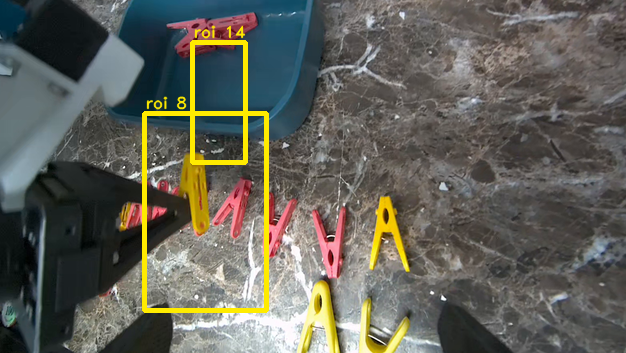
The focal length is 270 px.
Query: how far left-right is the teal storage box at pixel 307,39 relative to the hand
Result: 0.2 centimeters right
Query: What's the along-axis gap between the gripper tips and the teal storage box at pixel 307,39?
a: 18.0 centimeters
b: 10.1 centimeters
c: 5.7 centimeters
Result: a
